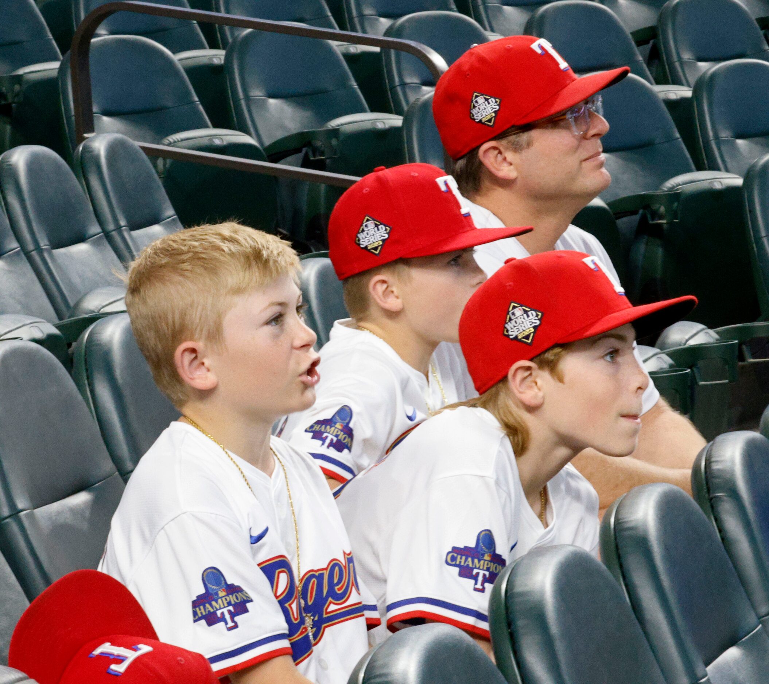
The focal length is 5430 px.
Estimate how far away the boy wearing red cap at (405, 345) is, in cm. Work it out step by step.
Edge pixels: (438, 167), (332, 488)
True size ≈ 39.2 cm
Apparent size = √((438 - 332)² + (488 - 167)²) = 338 px
Depth = focal length × true size / apparent size = 5430 × 39.2 / 338 = 629.8 cm
